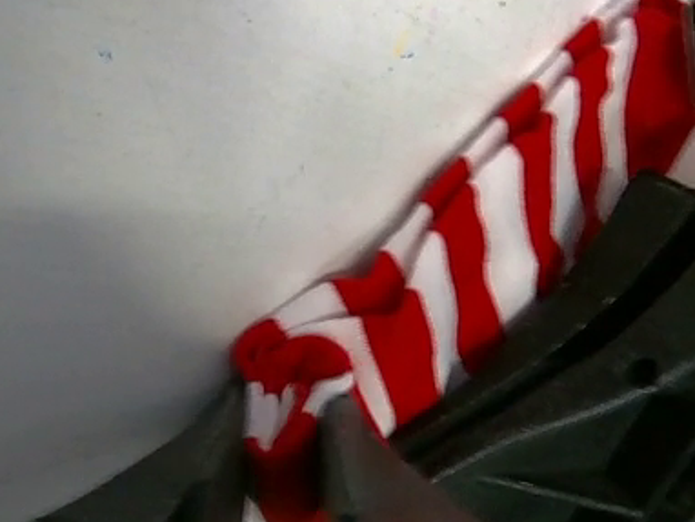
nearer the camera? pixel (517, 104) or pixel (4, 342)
Of the two, pixel (517, 104) and pixel (4, 342), the one nearest the camera is pixel (4, 342).
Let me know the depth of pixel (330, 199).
Looking through the camera, pixel (330, 199) is about 14.8 cm away.
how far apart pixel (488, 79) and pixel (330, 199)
Going straight from pixel (488, 79) to pixel (330, 199) covers 5.4 cm.
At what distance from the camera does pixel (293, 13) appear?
Measured from the camera, pixel (293, 13) is 12.4 cm away.
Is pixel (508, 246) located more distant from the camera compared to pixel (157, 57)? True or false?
true
